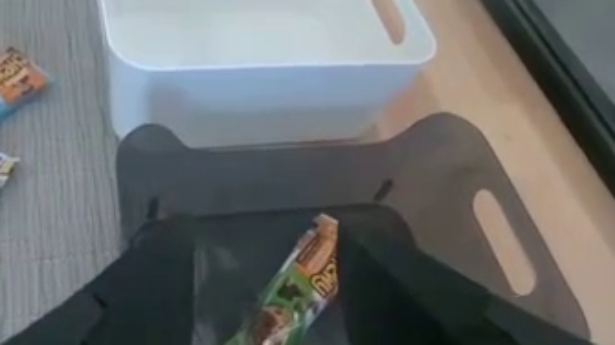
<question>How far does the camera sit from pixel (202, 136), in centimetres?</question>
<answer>About 35.6 centimetres.</answer>
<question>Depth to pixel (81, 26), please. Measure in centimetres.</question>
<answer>About 40.2 centimetres.</answer>
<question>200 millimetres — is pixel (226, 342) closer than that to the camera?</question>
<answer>No.</answer>
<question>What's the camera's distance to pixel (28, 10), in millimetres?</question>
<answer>About 394 millimetres.</answer>
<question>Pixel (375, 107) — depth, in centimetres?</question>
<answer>About 38.4 centimetres.</answer>
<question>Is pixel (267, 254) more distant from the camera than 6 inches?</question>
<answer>Yes.</answer>
